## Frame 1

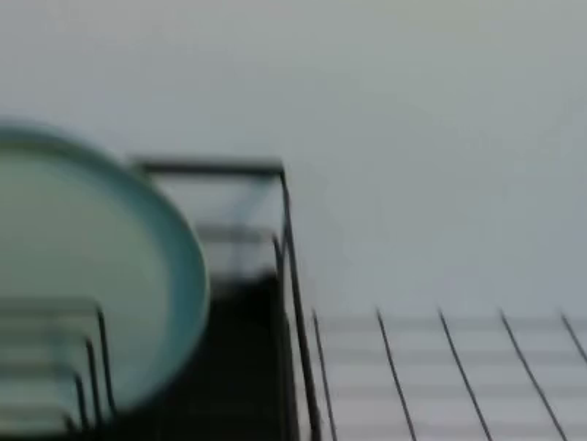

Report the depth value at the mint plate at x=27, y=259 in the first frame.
19.7 inches
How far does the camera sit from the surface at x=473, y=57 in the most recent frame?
21.6 inches
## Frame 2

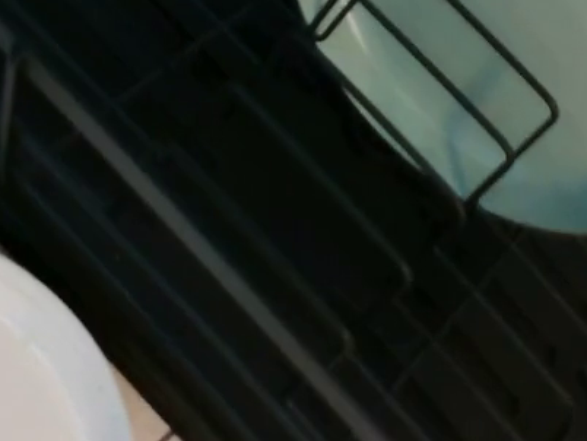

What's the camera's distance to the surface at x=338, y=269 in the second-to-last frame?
24.6 inches
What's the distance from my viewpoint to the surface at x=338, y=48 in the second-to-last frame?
21.3 inches
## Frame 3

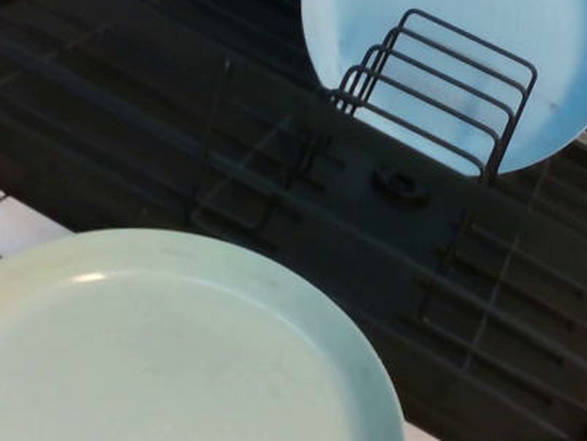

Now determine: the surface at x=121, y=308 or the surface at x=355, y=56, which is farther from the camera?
The surface at x=355, y=56
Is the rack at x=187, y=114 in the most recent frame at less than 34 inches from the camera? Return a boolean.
True
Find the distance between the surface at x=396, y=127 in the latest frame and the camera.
20.8 inches
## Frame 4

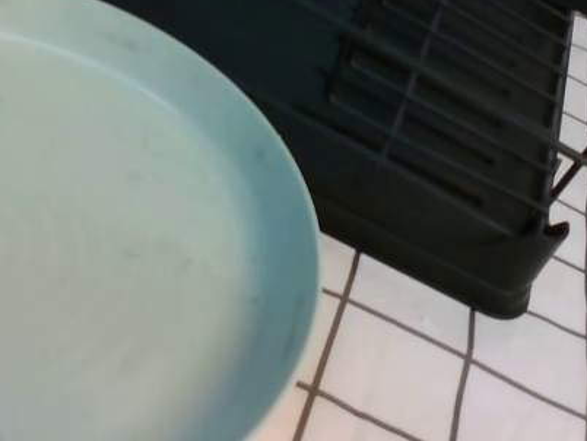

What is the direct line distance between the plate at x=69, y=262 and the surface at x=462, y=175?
6.8 inches
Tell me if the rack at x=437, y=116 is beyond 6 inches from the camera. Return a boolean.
True
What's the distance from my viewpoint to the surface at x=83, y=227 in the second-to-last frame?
16.6 inches
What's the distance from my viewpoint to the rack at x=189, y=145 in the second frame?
14.3 inches
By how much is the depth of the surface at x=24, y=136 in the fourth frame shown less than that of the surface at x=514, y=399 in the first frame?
11.9 inches
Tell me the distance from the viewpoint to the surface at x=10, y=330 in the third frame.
13.6 inches
